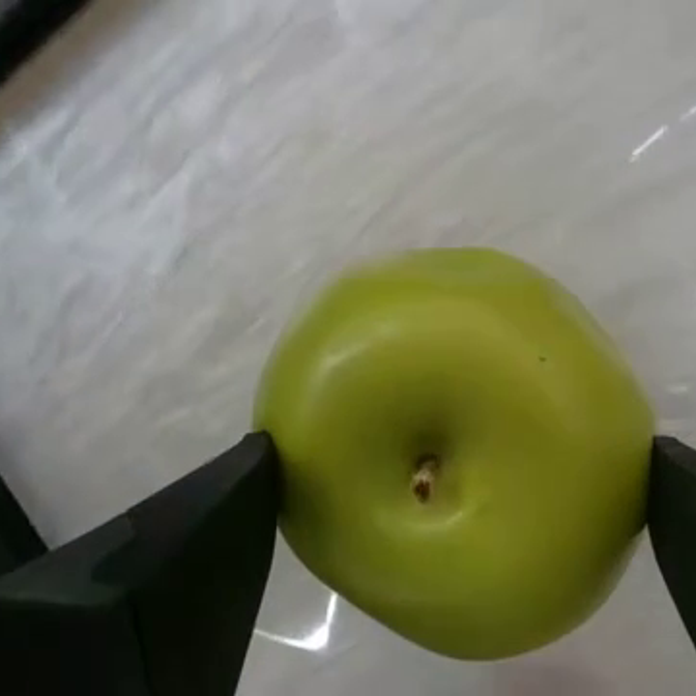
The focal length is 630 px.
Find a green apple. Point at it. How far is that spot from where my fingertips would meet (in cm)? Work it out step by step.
Where the fingertips would meet: pixel (463, 463), depth ~ 11.0 cm
Green apple: pixel (455, 449), depth ~ 10.5 cm
Forward = object depth - fingertip depth = 10.5 - 11.0 = -0.5 cm
Right of the fingertips ~ -0.2 cm
Down from the fingertips ~ -0.3 cm
Distance = sqrt(forward**2 + right**2 + down**2) = sqrt((-0.5)**2 + (-0.2)**2 + (-0.3)**2) = 0.6 cm
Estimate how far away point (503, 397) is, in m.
0.101
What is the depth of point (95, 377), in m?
0.228
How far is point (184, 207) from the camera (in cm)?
21.6
